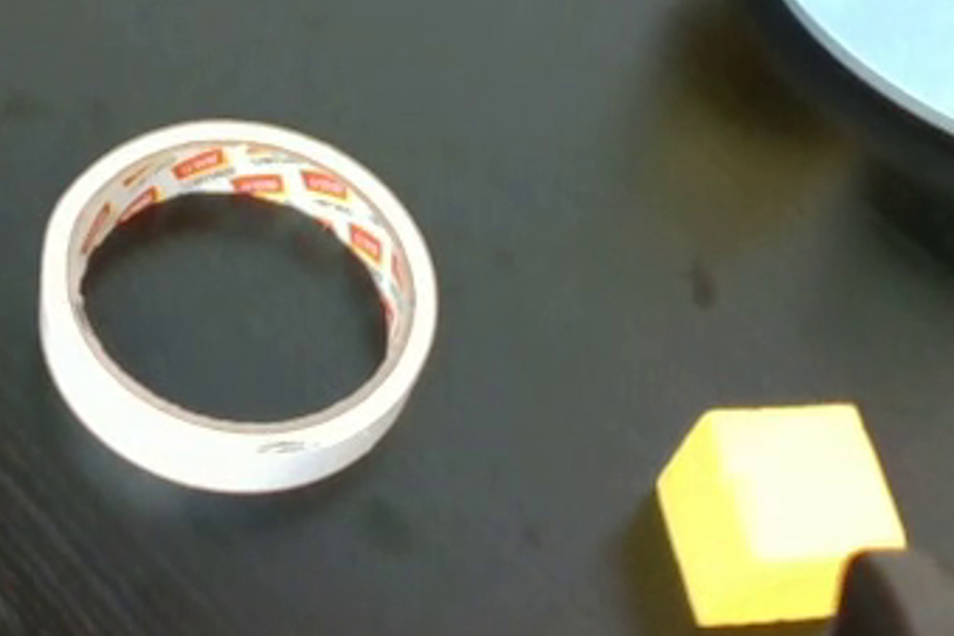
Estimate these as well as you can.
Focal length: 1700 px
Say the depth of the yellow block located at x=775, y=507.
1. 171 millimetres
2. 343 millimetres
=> 2
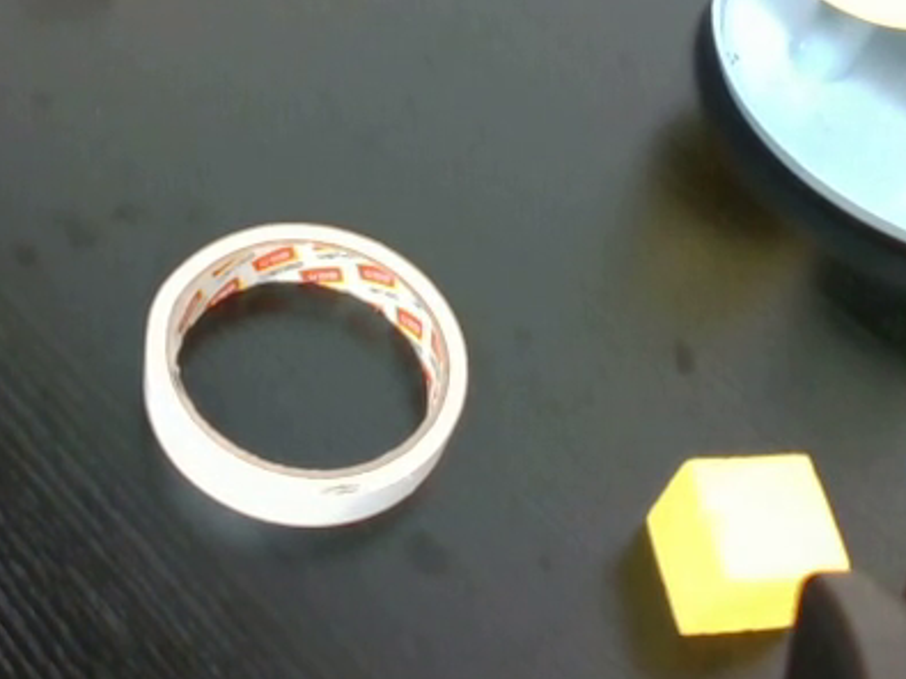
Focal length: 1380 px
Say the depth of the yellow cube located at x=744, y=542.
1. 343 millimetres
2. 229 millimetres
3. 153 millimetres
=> 1
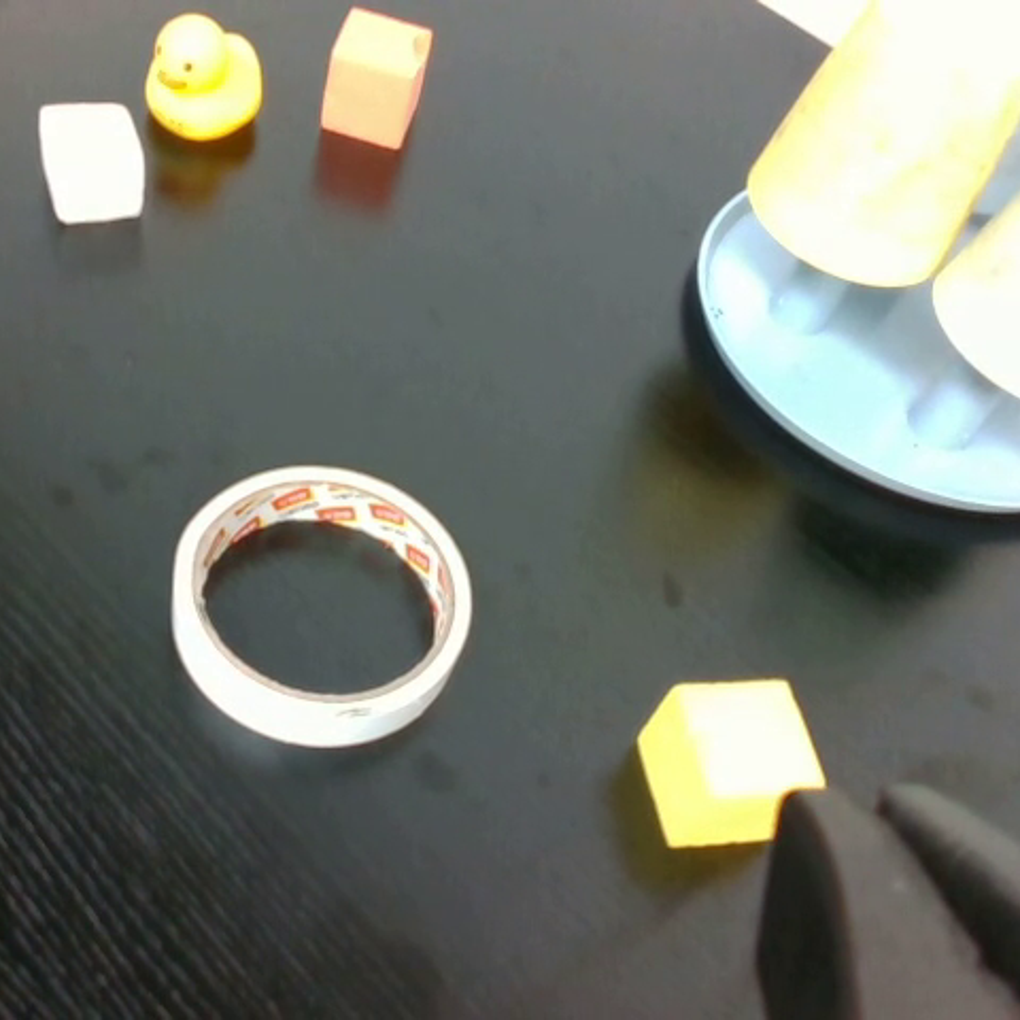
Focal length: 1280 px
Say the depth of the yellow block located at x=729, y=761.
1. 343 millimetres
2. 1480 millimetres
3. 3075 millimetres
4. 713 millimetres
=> 1
